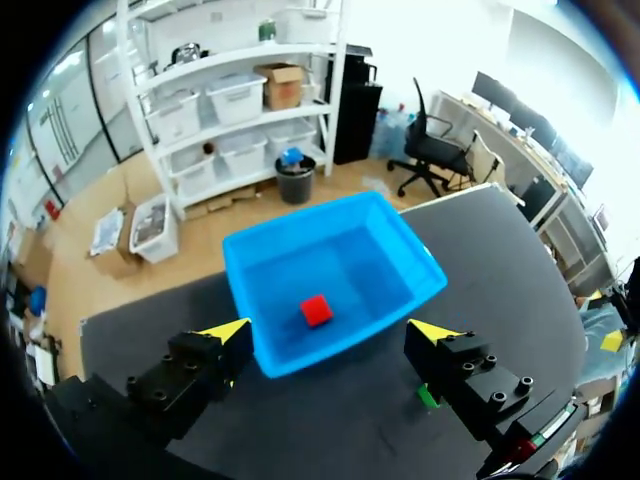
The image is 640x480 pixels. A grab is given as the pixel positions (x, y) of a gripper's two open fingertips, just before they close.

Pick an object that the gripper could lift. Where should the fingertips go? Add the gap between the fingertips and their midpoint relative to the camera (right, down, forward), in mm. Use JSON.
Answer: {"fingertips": [[297, 323], [333, 307]], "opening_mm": 51, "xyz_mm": [-17, 89, 255]}

